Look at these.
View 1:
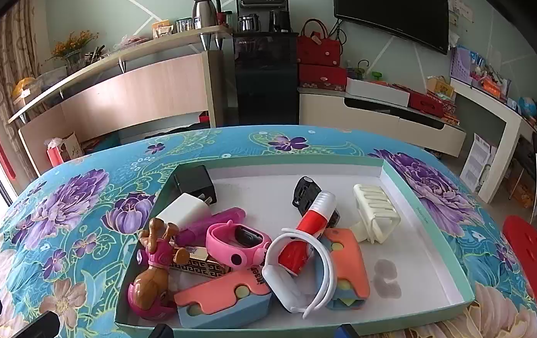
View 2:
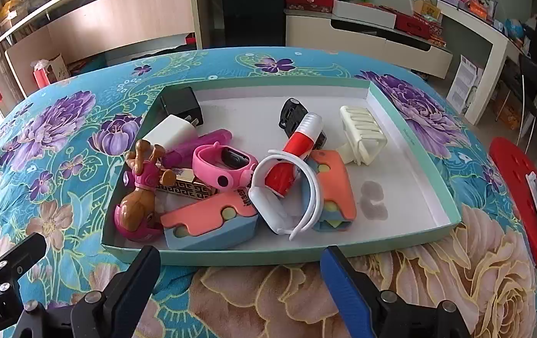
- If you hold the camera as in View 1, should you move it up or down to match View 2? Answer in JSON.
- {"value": "down"}
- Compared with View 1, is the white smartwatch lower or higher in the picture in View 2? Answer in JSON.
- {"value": "higher"}
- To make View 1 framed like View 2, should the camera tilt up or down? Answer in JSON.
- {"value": "down"}
